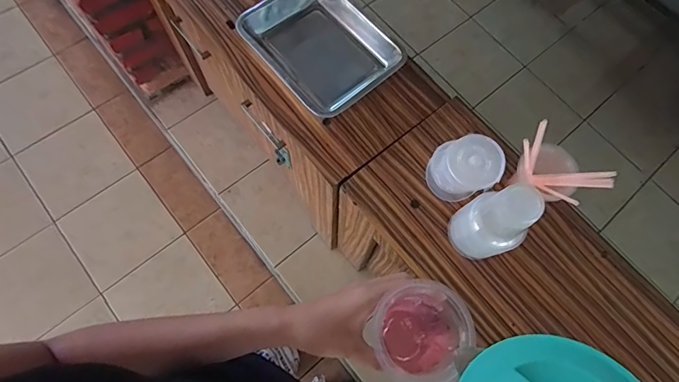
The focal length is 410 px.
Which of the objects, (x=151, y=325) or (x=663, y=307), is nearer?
(x=151, y=325)

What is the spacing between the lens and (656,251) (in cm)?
125.8

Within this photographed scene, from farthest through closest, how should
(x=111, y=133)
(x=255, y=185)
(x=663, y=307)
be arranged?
(x=111, y=133), (x=255, y=185), (x=663, y=307)

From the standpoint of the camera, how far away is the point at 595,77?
1491 millimetres

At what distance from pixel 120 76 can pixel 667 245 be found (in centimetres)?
190.8

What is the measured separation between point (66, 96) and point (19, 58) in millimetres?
217

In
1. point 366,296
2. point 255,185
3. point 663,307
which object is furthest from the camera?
point 255,185

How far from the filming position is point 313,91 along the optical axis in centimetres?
77.3

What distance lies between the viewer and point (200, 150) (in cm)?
136.4

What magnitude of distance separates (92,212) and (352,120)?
1.044 metres

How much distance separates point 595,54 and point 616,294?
123.8 centimetres

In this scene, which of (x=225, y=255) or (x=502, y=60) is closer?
(x=225, y=255)

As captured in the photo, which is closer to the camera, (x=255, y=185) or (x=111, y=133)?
(x=255, y=185)

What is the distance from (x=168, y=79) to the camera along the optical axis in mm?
1362

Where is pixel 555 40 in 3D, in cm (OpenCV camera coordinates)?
(86.4, -60.1, 154.3)

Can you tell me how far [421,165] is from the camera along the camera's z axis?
2.408 ft

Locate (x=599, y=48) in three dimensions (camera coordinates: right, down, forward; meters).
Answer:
(1.036, -0.567, 1.528)

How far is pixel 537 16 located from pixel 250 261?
4.766 ft

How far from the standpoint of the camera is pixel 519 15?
158.0cm

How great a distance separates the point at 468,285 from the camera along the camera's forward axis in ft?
2.226

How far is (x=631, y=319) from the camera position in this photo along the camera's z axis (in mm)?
657

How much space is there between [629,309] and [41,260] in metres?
1.538

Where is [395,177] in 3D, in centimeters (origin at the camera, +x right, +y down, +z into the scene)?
(10.2, -2.5, 72.0)
